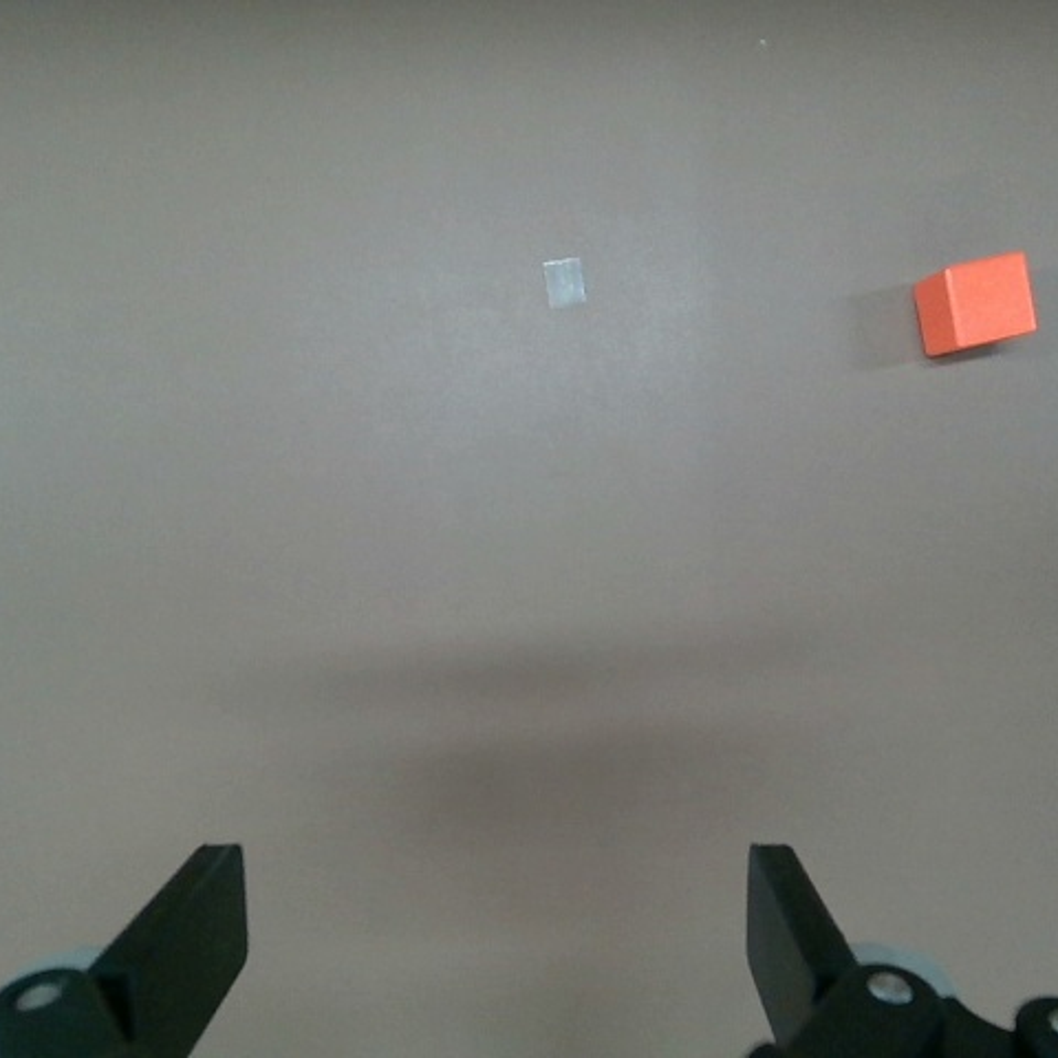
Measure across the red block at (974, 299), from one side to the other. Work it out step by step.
Physical size: about 5.0 cm
Opposite edges: (965, 262), (985, 341)
Size in the image = sqrt((985 - 965)^2 + (341 - 262)^2) = 81 px
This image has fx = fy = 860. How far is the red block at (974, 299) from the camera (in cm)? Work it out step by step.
Depth = focal length * physical size / size in the image = 860 * 5.0 / 81 = 53.1 cm
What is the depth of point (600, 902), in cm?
59.3
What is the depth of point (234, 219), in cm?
55.8
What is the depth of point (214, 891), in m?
0.136
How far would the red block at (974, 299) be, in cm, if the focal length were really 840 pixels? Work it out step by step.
Depth = focal length * physical size / size in the image = 840 * 5.0 / 81 = 51.9 cm
